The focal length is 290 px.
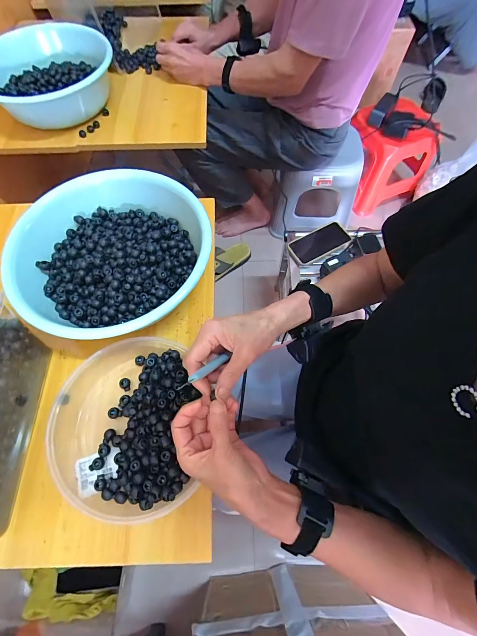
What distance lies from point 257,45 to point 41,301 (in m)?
0.92

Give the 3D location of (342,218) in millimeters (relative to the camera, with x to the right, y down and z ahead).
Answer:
(374, -357, 1057)

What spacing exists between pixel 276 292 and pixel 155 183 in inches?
25.07

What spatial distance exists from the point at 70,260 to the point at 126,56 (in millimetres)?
647

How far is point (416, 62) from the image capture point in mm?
1489

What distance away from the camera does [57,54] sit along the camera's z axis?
0.70 m

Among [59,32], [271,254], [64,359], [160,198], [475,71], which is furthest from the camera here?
[475,71]

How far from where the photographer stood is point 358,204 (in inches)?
46.82

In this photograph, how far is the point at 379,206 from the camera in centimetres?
120.8

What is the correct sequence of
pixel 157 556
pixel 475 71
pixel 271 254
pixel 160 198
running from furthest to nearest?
pixel 475 71, pixel 271 254, pixel 160 198, pixel 157 556

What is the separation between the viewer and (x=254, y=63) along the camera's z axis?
2.105 feet

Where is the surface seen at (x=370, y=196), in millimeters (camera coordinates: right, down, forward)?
(522, -482, 1167)

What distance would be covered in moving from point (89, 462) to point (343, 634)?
1.593 ft

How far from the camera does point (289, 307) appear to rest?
34.0cm

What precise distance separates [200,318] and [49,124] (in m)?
0.59

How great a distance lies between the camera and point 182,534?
1.245 ft

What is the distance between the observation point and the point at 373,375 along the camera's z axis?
405 millimetres

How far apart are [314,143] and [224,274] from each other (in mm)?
489

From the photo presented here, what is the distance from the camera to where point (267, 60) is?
0.63 m

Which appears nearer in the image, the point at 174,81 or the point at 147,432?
the point at 147,432

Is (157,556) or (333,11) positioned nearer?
(157,556)

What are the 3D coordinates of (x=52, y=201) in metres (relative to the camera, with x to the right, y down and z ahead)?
(-0.309, -0.194, 0.488)

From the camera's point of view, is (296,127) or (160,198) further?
(296,127)
